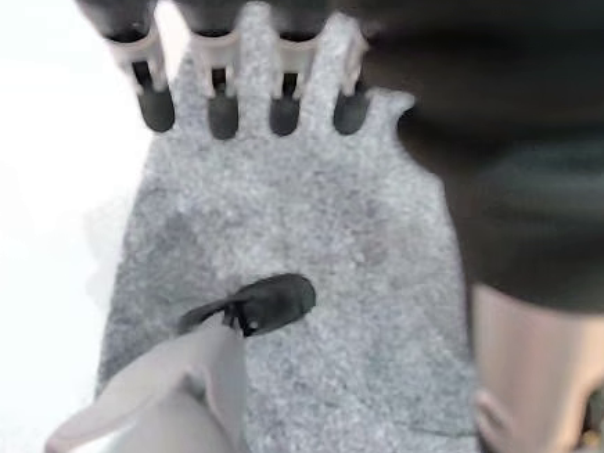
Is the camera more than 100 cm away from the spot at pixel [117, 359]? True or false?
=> false
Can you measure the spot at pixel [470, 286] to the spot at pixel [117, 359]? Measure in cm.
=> roughly 59.6 cm
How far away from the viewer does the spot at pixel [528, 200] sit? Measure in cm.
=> roughly 7.5 cm
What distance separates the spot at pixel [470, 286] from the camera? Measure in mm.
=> roughly 94 mm
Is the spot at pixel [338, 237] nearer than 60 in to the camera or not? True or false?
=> true
